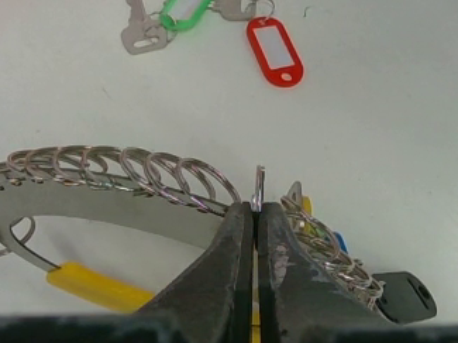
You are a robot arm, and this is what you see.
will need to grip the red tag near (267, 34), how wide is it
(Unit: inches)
My estimate is 0.9 in.
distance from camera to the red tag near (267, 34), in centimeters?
Roughly 30.4 cm from the viewpoint.
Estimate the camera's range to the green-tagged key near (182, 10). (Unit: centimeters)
30.9 cm from the camera.
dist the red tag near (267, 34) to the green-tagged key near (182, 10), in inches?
They're about 2.0 in apart.
